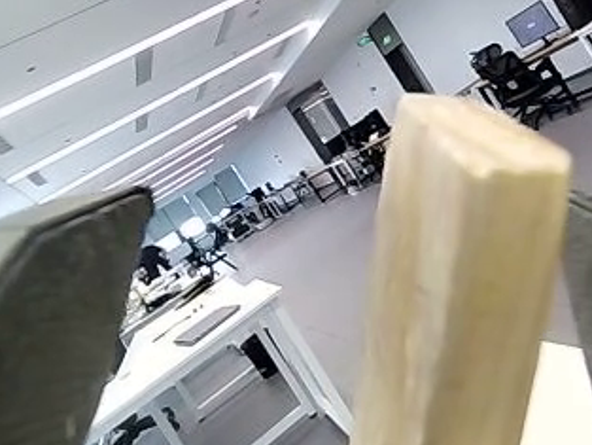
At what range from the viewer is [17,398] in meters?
0.07

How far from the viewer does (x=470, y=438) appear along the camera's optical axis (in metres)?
0.07

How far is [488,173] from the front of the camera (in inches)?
2.39

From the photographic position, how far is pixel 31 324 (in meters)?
0.07

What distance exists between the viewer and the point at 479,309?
0.218 feet

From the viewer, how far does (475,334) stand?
68 millimetres

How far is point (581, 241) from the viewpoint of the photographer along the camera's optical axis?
81mm

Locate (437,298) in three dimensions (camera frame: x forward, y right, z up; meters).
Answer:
(0.070, 0.017, -0.009)

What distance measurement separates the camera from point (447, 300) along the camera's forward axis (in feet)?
0.22

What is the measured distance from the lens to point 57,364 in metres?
0.08
